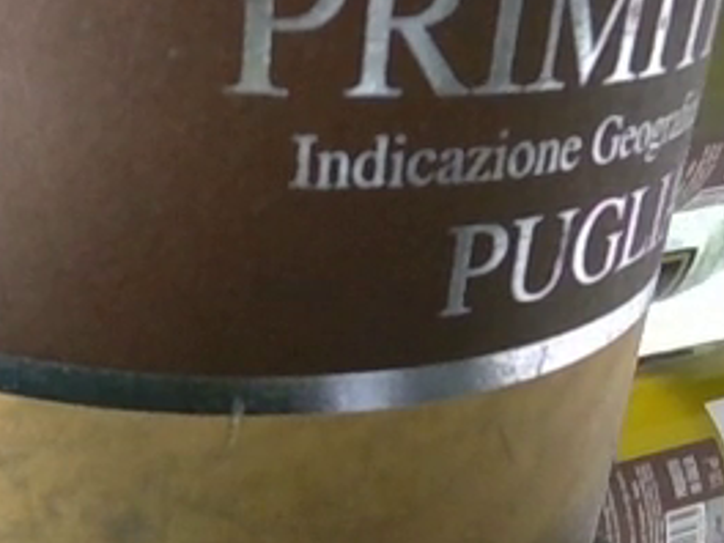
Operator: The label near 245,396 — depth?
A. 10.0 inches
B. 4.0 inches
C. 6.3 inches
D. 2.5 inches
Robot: D.
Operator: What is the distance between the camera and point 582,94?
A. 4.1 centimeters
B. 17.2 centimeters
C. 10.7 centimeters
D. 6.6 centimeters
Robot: D.
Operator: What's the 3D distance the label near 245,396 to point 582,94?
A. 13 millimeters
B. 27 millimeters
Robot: B.
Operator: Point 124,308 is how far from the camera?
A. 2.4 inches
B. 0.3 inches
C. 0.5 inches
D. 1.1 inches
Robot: A.
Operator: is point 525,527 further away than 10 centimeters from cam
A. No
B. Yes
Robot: A.
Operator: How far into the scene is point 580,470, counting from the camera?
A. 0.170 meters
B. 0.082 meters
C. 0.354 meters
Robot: B.
